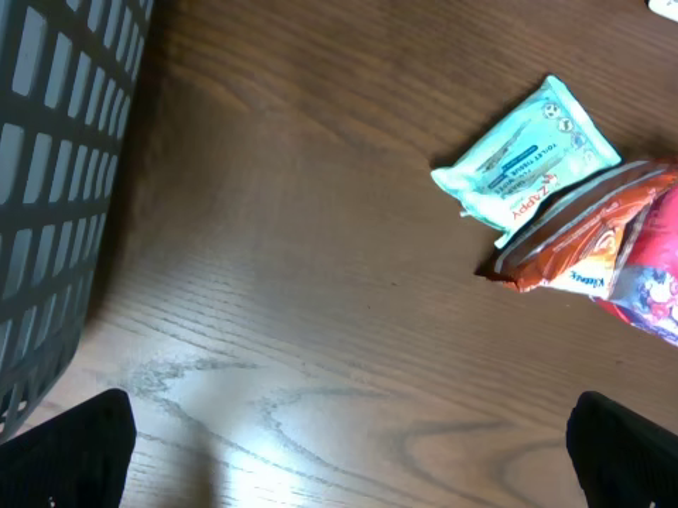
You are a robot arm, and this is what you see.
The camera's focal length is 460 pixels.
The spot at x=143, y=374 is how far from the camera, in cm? It's roughly 34.7 cm from the lens.
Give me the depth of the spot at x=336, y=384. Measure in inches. Around 14.5 in.
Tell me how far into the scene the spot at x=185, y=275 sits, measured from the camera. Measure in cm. Close to 34.4 cm.
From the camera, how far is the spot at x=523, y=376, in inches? 15.3 in from the camera.
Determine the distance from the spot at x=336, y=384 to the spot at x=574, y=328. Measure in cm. Around 21.0 cm, point to point.
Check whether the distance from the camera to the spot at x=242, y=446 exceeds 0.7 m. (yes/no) No
